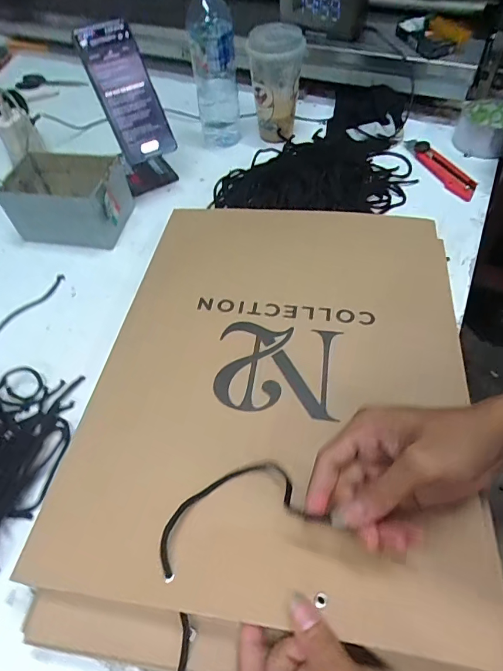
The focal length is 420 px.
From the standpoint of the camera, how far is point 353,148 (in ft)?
2.277

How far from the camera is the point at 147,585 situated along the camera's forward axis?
0.289 m

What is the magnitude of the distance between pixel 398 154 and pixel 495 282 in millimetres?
440

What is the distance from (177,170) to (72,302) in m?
0.291

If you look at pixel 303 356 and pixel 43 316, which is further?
pixel 43 316

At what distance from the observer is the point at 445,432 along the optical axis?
26.2 cm

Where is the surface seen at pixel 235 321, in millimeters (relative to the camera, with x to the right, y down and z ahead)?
(-17, -15, 433)

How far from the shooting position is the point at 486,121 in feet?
2.218

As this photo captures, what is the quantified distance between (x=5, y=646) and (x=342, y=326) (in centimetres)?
38.5

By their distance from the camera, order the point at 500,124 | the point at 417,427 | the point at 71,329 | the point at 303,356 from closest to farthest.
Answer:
the point at 417,427 → the point at 303,356 → the point at 71,329 → the point at 500,124

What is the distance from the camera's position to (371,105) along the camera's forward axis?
2.500ft

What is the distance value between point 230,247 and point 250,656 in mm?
467

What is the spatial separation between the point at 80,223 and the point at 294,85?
419 mm

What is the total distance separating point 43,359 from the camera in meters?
0.468

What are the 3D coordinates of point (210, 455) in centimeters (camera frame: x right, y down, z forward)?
(-3.5, 10.2, 35.6)

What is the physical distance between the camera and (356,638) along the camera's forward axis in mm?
258

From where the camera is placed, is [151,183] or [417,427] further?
[151,183]

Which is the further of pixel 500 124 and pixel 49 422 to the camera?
pixel 500 124

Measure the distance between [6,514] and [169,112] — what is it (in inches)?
27.40

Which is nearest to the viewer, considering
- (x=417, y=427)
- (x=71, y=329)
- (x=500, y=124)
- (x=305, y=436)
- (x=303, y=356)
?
(x=417, y=427)

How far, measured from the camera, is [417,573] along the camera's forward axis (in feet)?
0.910

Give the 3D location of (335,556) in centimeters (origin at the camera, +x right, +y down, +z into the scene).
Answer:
(5.9, 15.5, 29.1)

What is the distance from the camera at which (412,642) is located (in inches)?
10.03
